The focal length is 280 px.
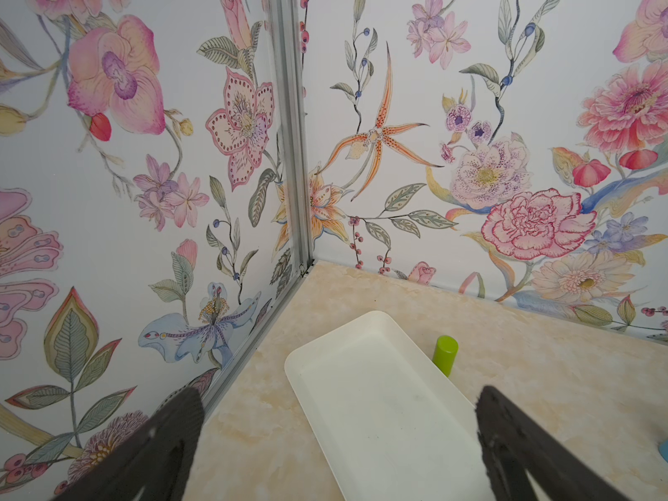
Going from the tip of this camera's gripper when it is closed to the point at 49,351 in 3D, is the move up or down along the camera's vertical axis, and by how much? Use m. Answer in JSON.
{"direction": "down", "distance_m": 0.036}

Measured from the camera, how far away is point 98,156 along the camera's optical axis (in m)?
0.26

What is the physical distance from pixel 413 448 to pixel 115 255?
40.0cm

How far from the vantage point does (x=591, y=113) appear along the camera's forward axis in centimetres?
37.8

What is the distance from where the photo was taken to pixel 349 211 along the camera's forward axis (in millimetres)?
602

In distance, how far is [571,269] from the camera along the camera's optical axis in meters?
0.49

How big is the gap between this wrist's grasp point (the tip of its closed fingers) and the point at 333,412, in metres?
0.34

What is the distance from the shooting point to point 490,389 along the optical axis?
9.0 centimetres

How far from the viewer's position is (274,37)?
447 millimetres

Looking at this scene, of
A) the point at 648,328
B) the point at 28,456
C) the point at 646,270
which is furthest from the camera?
the point at 648,328

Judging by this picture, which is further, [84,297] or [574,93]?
[574,93]

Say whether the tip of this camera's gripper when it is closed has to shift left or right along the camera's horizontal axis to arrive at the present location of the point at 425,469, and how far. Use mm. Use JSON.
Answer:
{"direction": "right", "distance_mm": 107}

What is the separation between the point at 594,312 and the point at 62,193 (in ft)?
2.56

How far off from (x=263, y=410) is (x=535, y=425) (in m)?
0.39

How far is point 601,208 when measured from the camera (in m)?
0.43

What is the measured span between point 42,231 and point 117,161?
84 millimetres

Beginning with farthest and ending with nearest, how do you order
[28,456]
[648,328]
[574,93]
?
[648,328] → [574,93] → [28,456]

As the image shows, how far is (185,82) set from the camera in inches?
12.80

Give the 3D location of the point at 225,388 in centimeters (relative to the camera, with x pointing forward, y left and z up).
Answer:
(43.8, 16.6, -19.7)

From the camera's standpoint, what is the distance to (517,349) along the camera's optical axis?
0.47m

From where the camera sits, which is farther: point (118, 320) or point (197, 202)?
point (197, 202)

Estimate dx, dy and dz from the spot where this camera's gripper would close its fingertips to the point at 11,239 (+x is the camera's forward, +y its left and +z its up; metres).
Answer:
(0.123, 0.248, 0.057)

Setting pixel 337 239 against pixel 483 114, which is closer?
pixel 483 114

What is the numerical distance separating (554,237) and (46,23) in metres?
0.67

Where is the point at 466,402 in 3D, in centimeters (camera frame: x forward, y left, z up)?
(35.7, -16.9, -18.0)

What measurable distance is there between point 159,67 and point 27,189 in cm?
16.4

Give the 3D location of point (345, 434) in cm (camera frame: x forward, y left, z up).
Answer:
(36.8, -1.6, -22.3)
